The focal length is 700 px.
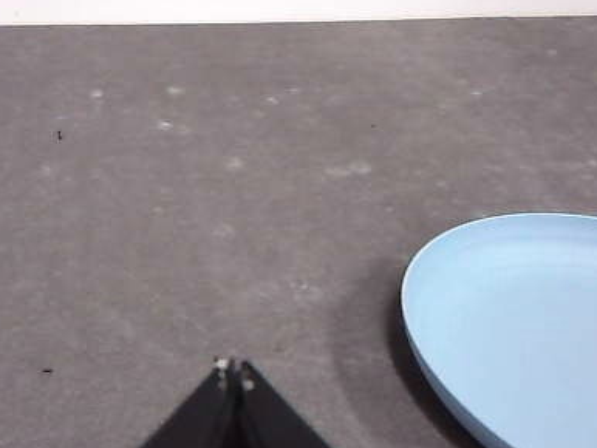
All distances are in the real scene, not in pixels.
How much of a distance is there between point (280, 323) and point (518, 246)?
13.8 cm

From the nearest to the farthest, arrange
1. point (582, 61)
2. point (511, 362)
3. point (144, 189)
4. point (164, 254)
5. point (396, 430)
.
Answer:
point (396, 430) → point (511, 362) → point (164, 254) → point (144, 189) → point (582, 61)

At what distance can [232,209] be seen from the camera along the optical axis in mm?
422

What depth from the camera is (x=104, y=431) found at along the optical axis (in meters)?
0.264

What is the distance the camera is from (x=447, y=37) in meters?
0.772

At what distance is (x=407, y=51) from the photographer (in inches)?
28.32

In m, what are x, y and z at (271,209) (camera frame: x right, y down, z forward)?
(-0.016, -0.009, 0.427)

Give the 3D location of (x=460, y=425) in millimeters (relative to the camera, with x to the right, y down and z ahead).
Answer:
(65, 81, 288)

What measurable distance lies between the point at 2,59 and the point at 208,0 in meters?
0.233

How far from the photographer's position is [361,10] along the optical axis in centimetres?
80.4

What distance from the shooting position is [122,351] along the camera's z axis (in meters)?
0.303

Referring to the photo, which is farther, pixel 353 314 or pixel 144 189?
pixel 144 189

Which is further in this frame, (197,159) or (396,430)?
(197,159)

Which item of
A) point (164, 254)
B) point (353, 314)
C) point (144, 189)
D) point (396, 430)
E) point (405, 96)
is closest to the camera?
point (396, 430)

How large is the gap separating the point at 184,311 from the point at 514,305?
0.161m

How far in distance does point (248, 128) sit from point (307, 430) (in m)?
0.440

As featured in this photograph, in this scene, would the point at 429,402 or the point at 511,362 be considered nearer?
the point at 429,402

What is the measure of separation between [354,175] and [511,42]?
14.93 inches

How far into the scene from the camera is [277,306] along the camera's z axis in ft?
1.124

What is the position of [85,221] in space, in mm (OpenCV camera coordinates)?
(-122, -1, 394)

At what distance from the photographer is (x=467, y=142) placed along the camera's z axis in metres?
0.538

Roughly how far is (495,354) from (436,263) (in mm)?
52

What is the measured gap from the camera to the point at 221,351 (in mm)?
310
